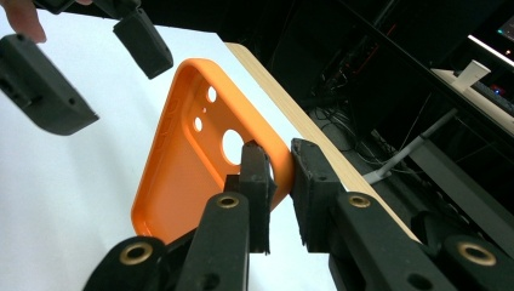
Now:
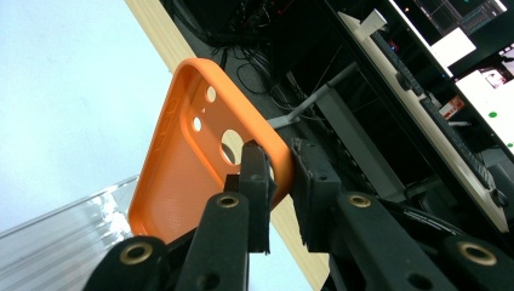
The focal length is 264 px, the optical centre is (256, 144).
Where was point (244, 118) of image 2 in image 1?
moved
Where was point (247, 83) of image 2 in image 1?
[332, 141]
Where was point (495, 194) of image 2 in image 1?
out of view
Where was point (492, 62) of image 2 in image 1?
out of view
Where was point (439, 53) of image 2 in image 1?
out of view
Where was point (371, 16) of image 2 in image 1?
[470, 67]
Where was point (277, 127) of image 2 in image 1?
[369, 183]
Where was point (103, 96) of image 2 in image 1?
hidden
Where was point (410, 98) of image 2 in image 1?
out of view
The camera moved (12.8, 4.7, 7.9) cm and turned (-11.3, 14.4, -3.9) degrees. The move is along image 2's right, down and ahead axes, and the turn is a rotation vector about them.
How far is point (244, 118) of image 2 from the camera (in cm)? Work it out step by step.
Match in image 1: it moved, so can't triangulate
Estimated depth ≈ 9.2 cm
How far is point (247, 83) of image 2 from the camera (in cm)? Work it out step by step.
Match in image 1: (332, 141)
Lens distortion: small
With the camera's turn undone = (332, 141) rotated by (11.3, -14.4, 3.9) degrees = (266, 92)
Parallax in x = 266 - 247 = 19 px
Pixels from centre = 266 - 256 = 10 px
Depth = (focal length * move right - pixels from centre * move ahead) / parallax = (264 * 12.8 - 10 * 7.9) / 19 = (3379.2 - 79) / 19 = 3300.2 / 19 = 173.7 cm
